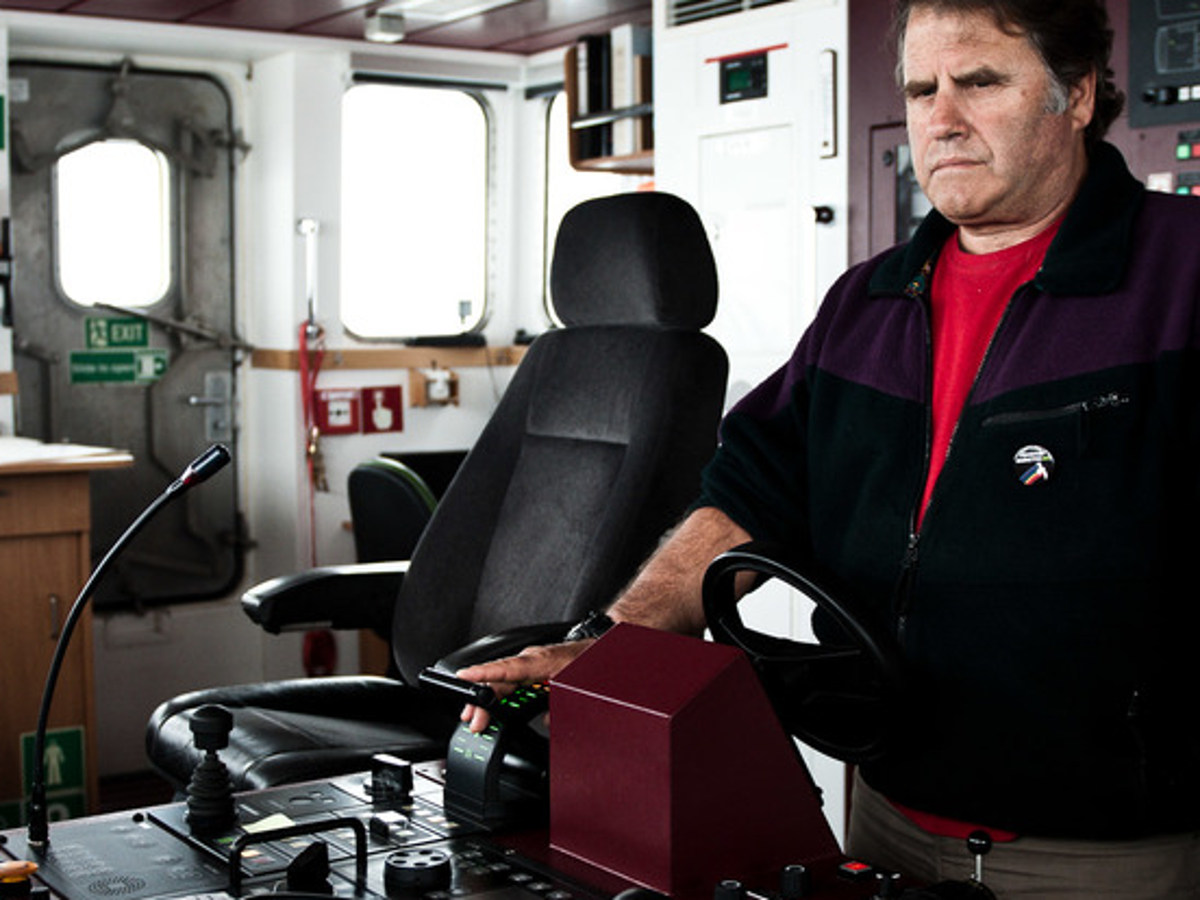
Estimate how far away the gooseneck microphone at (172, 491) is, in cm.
153.9
